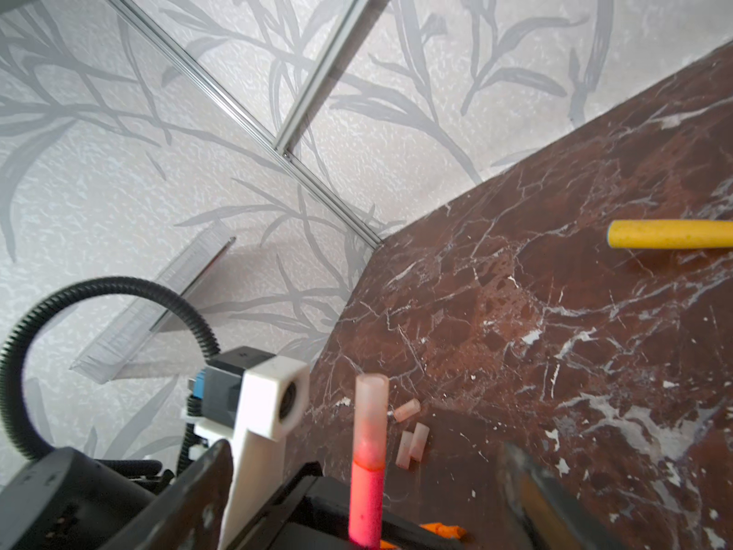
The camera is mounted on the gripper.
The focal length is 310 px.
The correct sideways move for the gripper to line up with the yellow toy scoop located at (630, 233) is to the right.
In this photo, the way the yellow toy scoop located at (630, 233) must go, left or right, to reach the red-pink pen located at (373, 384) is left.
Vertical direction in the photo, the red-pink pen located at (373, 384) to the yellow toy scoop located at (630, 233): up.
the red-pink pen located at (373, 384) is the destination; in depth from the camera, the yellow toy scoop located at (630, 233) goes closer
